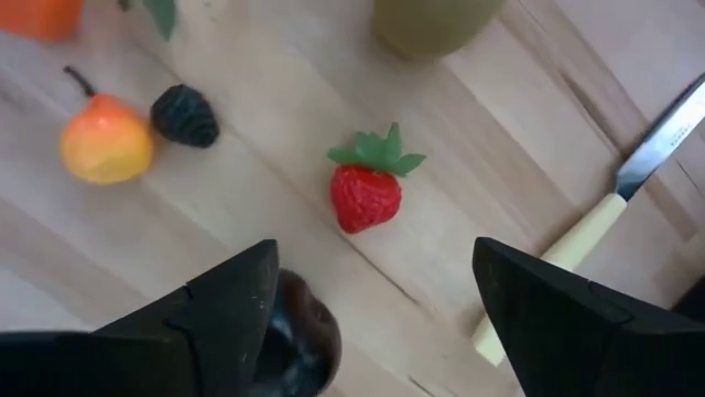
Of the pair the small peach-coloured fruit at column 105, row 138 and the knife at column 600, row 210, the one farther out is the knife.
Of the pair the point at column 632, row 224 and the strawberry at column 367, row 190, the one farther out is the point at column 632, row 224.
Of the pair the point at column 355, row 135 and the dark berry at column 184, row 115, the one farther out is the point at column 355, row 135.
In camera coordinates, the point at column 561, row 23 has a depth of 171 mm.
